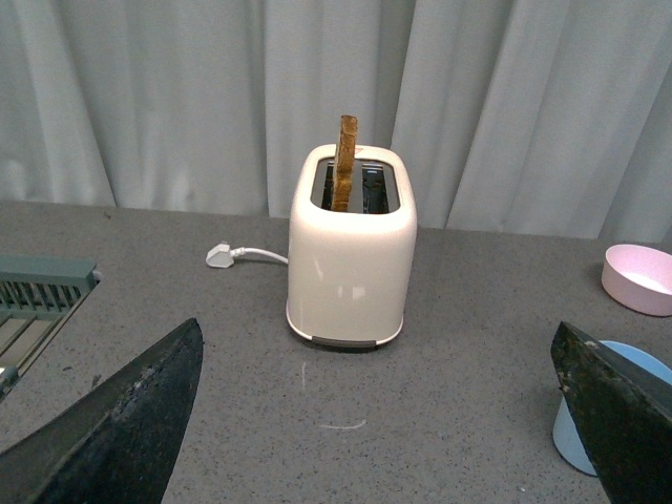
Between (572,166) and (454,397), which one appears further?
(572,166)

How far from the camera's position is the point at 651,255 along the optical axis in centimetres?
62.2

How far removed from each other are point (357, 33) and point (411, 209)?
0.293 metres

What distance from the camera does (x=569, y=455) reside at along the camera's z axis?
367 mm

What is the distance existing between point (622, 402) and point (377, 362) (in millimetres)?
392

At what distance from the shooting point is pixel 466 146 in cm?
64.1

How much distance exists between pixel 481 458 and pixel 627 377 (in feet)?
1.125

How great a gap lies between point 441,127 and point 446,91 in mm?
52

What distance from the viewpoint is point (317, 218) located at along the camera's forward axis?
39.0 cm

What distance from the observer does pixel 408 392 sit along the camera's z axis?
1.411 feet

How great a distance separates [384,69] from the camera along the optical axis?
0.596m

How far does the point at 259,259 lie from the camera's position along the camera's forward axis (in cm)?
61.3

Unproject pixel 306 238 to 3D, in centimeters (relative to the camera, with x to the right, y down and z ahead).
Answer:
(-2.8, -1.8, 39.8)

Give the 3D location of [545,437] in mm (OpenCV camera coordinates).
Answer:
(199, 170, 394)

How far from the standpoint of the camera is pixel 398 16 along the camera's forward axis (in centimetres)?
55.7

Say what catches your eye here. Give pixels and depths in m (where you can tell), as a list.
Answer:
- cups [569, 435]
- green slatted rack [42, 289]: 0.579 m

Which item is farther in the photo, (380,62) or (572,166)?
(572,166)

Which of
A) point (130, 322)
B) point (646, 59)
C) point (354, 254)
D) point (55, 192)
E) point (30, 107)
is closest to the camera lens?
point (354, 254)
